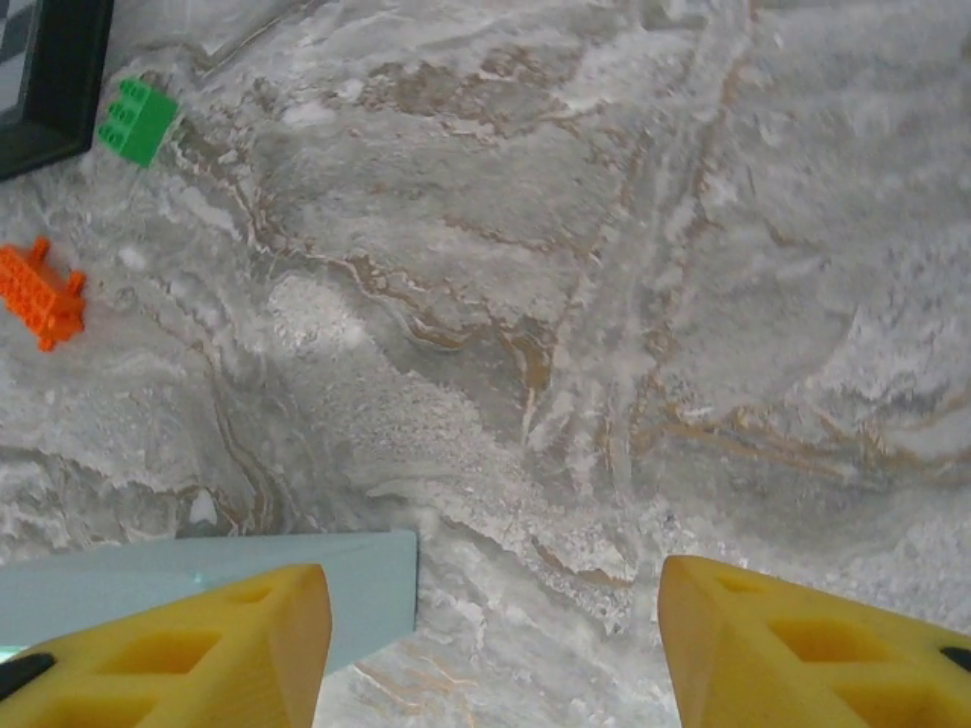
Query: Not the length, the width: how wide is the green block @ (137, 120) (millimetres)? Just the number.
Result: 38
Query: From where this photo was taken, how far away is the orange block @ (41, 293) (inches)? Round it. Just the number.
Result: 15
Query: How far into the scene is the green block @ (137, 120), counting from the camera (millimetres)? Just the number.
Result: 373
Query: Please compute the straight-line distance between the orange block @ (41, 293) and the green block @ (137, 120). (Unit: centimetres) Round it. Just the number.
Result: 13
